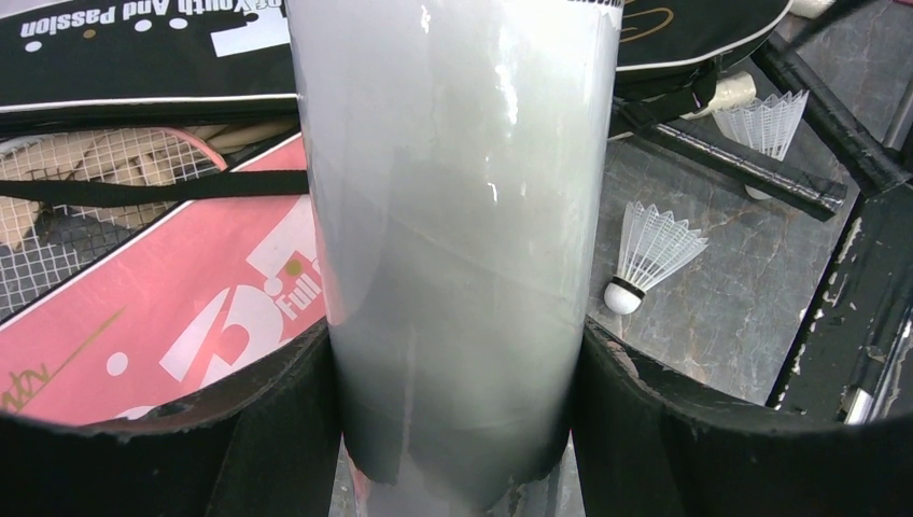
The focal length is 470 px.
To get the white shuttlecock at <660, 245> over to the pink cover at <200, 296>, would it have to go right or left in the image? left
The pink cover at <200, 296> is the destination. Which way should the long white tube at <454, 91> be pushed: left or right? left
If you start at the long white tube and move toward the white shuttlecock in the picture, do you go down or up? down
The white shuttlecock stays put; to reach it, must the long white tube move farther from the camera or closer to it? farther
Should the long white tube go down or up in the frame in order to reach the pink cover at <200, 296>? down
